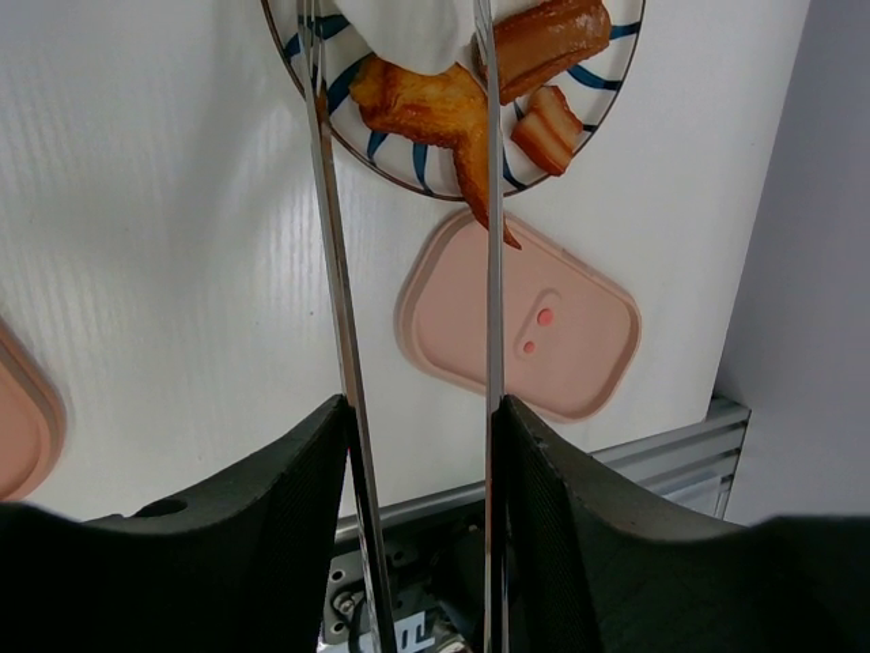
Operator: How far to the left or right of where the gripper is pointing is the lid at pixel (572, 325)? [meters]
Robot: Approximately 0.095 m right.
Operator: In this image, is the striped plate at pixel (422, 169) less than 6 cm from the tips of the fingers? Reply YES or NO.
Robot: NO.
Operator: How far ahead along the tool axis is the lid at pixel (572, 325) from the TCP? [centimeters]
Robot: Approx. 14.7 cm.
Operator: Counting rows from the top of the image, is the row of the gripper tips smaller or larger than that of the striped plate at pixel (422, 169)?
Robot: The row number is larger for the gripper tips.
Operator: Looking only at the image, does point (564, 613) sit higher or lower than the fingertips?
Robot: Point (564, 613) is lower in the image.
